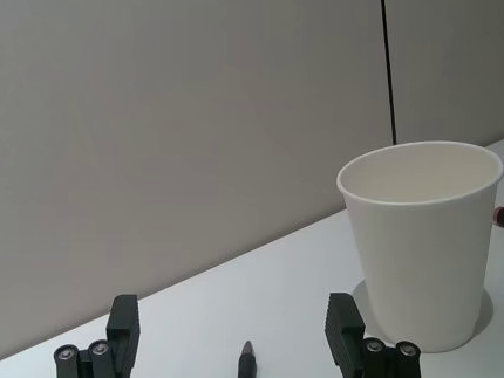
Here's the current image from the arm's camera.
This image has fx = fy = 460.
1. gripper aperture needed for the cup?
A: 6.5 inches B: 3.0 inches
B: 3.0 inches
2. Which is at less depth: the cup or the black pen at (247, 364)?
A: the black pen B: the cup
B: the cup
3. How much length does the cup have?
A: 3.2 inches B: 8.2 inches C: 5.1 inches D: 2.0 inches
C: 5.1 inches
